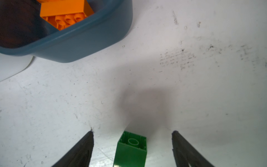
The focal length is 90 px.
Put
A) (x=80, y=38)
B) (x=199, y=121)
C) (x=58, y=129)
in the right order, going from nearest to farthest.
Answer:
(x=80, y=38) < (x=199, y=121) < (x=58, y=129)

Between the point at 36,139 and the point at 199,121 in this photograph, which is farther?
the point at 36,139

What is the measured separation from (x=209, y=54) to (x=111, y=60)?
0.445ft

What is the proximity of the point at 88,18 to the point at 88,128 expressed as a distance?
5.08 inches

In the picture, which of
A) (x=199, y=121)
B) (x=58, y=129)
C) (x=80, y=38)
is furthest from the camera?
(x=58, y=129)

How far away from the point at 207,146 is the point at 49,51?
20.5cm

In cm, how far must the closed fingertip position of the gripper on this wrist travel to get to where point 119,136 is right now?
4.3

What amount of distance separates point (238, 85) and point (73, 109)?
0.737 feet

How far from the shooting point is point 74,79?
0.477 feet

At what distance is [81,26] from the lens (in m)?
0.078

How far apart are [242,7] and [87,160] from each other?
24.8 centimetres

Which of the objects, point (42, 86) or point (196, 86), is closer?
point (196, 86)

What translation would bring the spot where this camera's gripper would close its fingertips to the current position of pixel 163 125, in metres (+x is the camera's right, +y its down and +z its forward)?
(0.041, 0.003, 0.028)

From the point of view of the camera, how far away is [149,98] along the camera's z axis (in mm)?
128

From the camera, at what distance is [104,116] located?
0.440 feet

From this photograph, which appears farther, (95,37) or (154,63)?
(154,63)

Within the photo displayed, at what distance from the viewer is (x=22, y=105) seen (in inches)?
6.01

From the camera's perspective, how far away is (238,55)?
0.120 m

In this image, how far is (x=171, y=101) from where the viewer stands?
12.5cm

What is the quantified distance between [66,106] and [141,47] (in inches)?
5.51

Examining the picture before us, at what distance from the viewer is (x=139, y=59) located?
0.136 m

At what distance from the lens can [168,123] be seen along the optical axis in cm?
12.2

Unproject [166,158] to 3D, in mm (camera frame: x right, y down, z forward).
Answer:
(42, 91, 118)

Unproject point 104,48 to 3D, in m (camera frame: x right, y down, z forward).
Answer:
(-0.042, -0.045, 0.136)

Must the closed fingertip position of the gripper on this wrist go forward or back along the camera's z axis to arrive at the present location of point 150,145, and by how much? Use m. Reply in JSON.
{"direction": "forward", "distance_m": 0.028}

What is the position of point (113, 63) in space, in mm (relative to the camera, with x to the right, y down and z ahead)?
(-29, -26, 140)

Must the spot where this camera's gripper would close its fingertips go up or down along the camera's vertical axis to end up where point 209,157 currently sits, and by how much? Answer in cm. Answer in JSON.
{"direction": "down", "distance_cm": 3.4}
